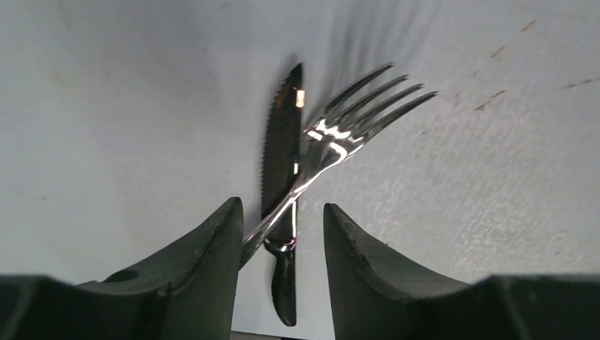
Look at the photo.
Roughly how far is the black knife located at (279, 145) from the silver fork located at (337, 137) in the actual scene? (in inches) 1.0 inches
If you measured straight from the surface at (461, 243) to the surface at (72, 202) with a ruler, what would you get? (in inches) 8.9 inches
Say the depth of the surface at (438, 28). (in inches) 4.9 inches
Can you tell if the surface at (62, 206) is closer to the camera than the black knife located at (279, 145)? no
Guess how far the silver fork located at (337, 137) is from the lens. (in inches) 6.2 inches
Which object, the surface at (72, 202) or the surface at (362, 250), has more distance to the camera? the surface at (72, 202)
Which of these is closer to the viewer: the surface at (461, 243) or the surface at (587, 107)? the surface at (587, 107)
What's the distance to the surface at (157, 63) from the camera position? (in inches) 5.5 inches
